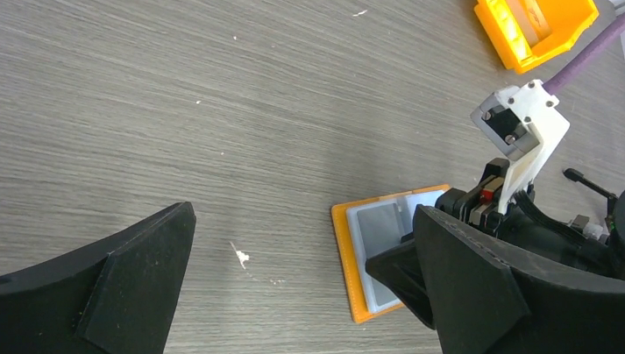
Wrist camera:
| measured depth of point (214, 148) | 11.8 inches |
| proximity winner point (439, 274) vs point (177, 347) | point (439, 274) |
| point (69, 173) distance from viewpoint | 9.7 inches |
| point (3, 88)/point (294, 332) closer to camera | point (3, 88) |
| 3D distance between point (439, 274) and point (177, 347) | 8.2 inches |
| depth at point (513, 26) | 19.4 inches |
